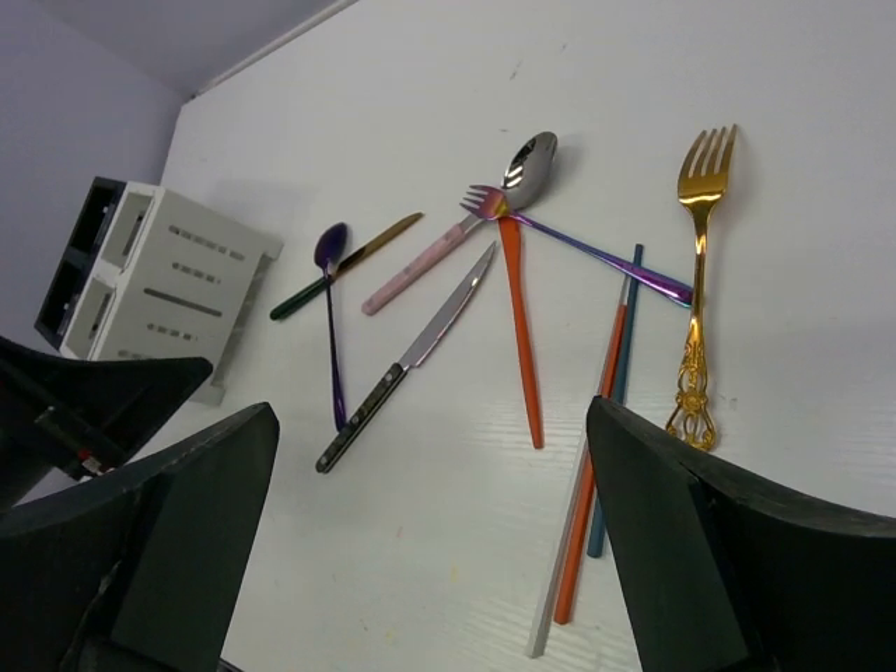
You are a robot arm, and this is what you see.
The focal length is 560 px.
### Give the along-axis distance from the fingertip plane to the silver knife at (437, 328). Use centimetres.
Around 19 centimetres forward.

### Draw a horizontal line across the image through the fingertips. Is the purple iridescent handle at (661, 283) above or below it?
The purple iridescent handle at (661, 283) appears above the fingertips in the image.

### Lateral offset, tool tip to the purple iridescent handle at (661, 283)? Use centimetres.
About 13 centimetres to the right, I think.

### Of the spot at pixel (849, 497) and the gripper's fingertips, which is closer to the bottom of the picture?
The spot at pixel (849, 497) is nearer the bottom of the picture than the gripper's fingertips.

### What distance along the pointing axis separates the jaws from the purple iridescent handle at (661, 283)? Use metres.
It's 0.15 metres.

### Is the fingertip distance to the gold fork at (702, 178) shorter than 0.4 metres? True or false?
True

